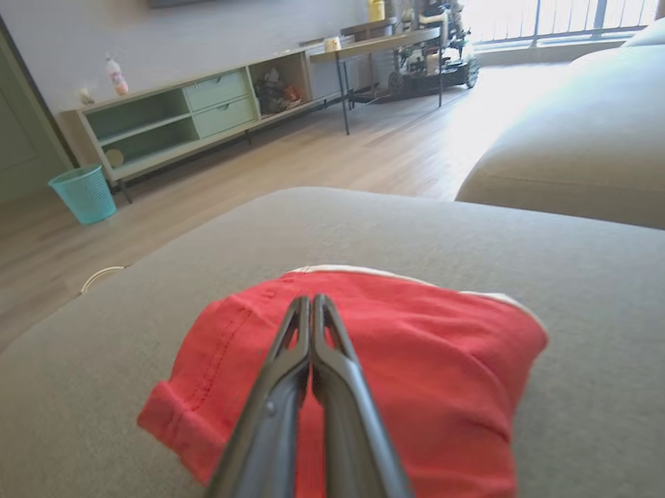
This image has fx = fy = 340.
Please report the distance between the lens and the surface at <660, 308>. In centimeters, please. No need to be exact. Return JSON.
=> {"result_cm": 21}
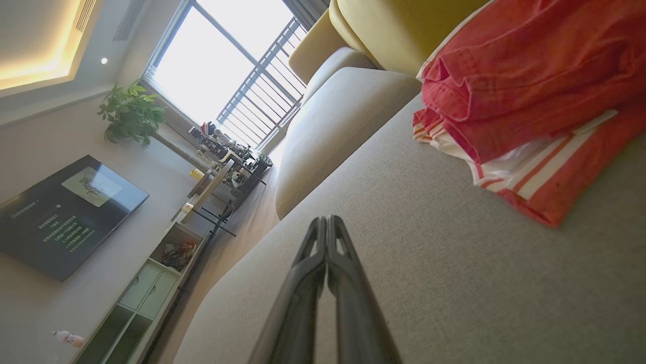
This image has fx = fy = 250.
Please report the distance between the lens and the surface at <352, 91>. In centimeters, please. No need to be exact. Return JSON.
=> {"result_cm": 82}
